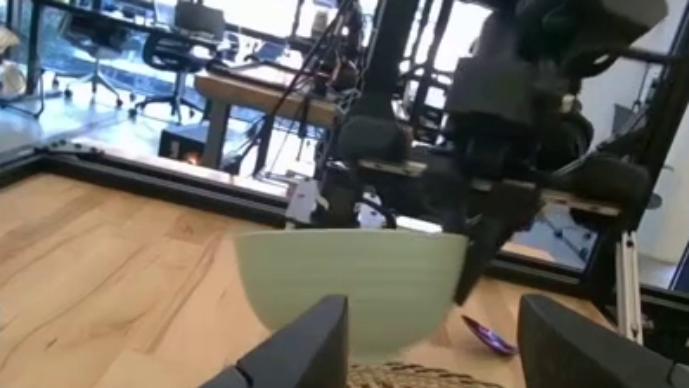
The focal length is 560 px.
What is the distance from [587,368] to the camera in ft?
0.24

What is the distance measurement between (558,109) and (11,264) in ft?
1.54

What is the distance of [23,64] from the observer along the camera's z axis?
14.529ft

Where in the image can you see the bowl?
[347, 283]

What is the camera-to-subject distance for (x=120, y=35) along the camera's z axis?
14.466ft

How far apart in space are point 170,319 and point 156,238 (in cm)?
17.7

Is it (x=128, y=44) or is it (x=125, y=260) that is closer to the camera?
(x=125, y=260)

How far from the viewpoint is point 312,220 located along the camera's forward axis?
718 millimetres

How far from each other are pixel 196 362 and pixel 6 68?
15.535 ft

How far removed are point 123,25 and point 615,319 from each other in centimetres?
439.7

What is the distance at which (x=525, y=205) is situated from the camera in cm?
33.7

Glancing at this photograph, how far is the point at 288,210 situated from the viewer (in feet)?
2.51

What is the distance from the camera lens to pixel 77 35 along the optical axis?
441.5cm

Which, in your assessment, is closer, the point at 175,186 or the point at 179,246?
the point at 179,246

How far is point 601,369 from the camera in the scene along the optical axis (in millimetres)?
70

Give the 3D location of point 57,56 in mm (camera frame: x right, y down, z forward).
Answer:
(-2156, -1034, 4449)

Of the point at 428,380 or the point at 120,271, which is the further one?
the point at 120,271

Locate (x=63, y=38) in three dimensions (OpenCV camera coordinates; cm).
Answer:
(-210.2, -115.7, 442.2)
